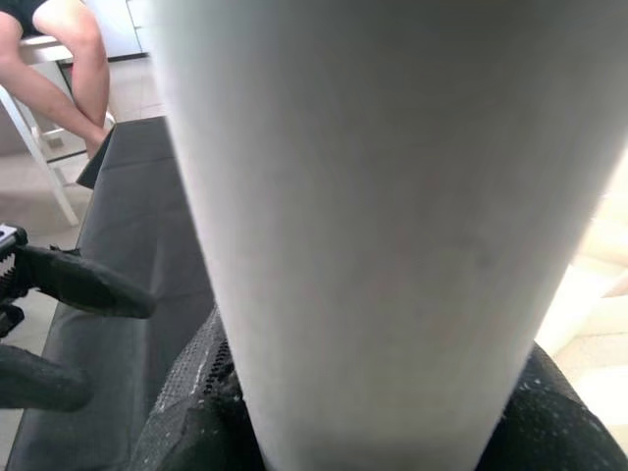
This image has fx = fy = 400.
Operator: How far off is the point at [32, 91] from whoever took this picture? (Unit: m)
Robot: roughly 1.053m
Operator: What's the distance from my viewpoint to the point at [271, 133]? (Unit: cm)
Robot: roughly 4.5cm
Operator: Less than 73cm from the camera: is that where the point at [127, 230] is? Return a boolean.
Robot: true
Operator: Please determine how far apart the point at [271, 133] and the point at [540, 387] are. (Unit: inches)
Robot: roughly 2.2in
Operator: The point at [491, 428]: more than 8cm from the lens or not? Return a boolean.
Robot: false
